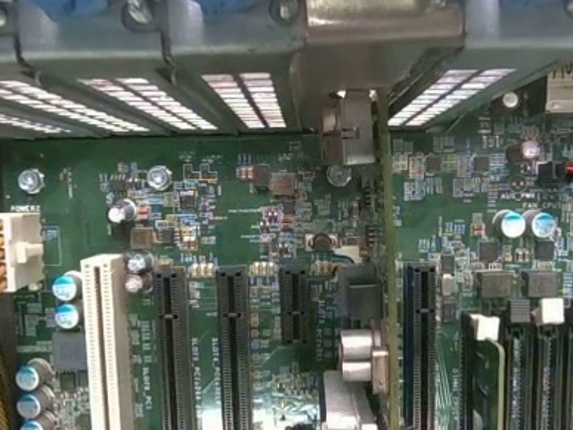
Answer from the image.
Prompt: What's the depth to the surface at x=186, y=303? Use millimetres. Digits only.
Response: 194

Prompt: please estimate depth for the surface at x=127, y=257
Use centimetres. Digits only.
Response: 19.2

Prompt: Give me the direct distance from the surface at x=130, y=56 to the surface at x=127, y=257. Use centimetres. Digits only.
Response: 11.5

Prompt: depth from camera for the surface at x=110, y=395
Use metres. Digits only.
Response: 0.185

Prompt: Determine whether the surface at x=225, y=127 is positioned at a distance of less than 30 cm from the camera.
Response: yes

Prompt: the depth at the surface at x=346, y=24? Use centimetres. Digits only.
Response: 8.0

